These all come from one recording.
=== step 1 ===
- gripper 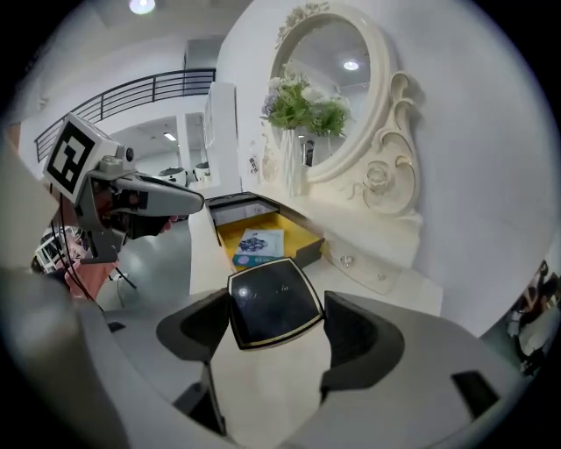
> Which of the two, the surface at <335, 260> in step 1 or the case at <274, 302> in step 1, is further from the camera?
the surface at <335, 260> in step 1
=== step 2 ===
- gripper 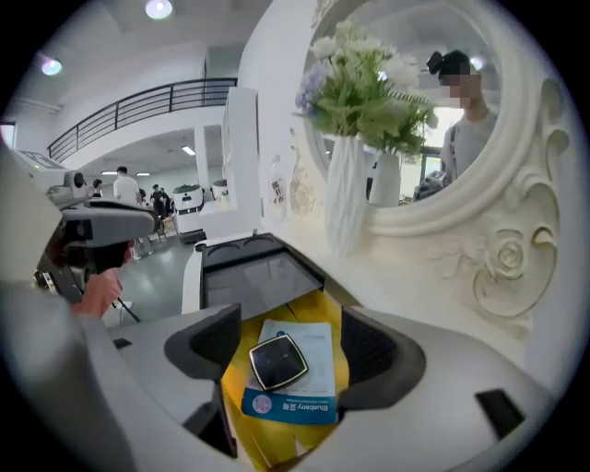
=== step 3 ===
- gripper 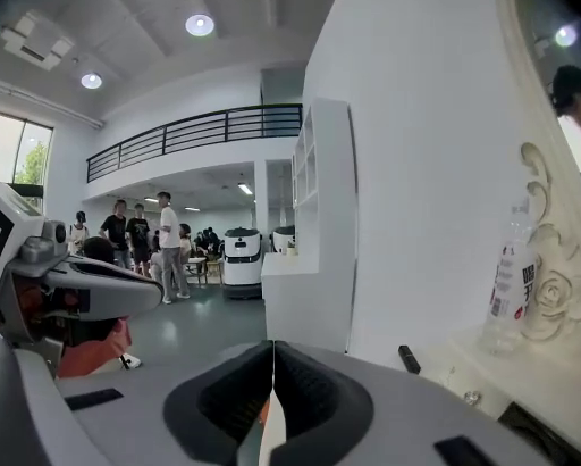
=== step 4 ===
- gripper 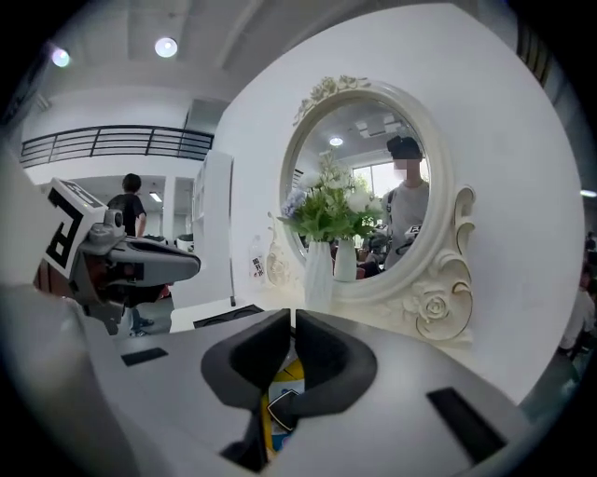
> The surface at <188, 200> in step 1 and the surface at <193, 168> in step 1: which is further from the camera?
the surface at <193, 168> in step 1
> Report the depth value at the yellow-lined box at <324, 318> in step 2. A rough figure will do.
~227 mm
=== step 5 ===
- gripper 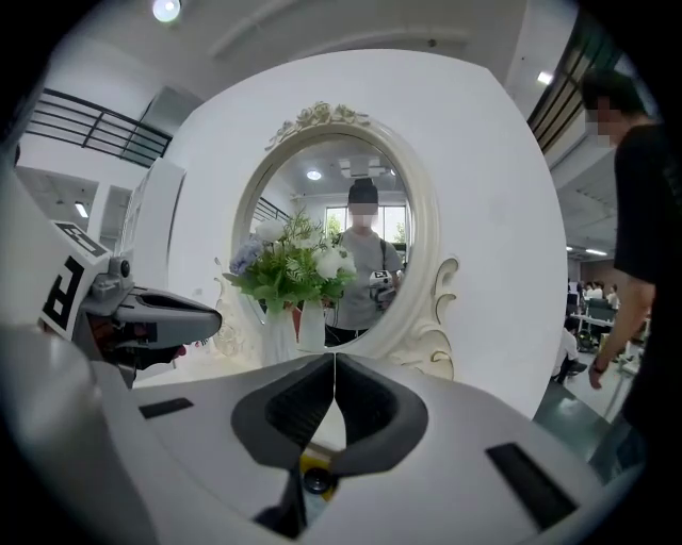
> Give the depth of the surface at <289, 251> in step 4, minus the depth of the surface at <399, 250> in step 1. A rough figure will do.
318 mm
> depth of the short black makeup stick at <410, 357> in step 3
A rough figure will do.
~243 mm
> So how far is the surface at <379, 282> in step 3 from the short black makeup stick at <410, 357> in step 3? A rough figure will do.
~558 mm
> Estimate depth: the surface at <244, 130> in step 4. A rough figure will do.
~1037 mm
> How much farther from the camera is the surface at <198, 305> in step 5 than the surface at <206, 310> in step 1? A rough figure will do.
71 mm
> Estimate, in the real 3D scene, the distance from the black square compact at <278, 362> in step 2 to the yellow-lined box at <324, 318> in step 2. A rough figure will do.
~111 mm
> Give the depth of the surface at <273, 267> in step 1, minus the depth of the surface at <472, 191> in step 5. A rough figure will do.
-156 mm
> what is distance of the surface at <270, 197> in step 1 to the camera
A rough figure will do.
~461 mm
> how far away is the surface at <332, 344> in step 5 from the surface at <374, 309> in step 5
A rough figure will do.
~132 mm
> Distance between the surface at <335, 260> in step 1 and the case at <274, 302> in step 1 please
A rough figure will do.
~207 mm
